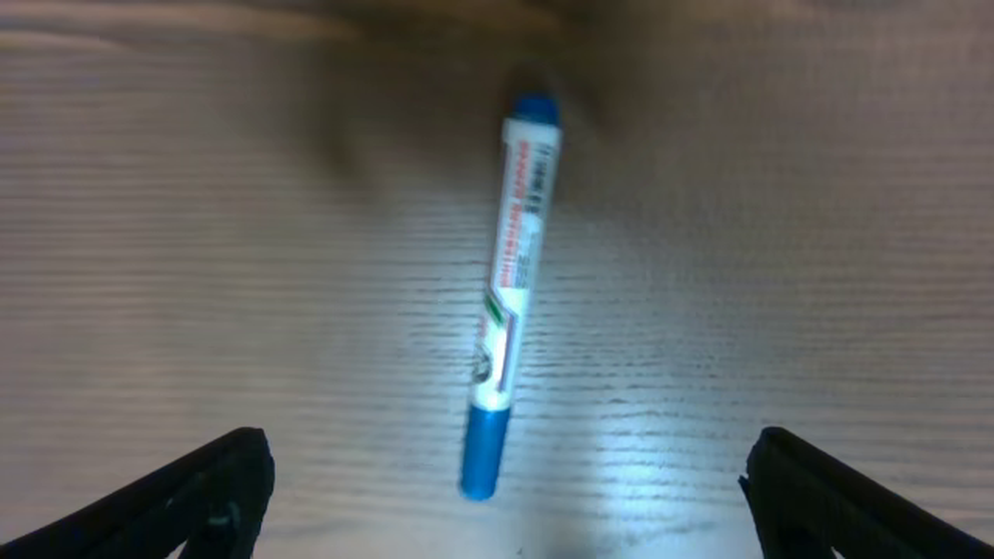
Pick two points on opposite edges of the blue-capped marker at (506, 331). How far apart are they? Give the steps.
Physical size ≈ 14.0 cm
Edge pixels: (485, 499), (537, 95)
Size in the image = √((537 - 485)² + (499 - 95)²) = 407 px
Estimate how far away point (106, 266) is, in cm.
17.7
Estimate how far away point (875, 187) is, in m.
0.159
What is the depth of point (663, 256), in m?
0.168
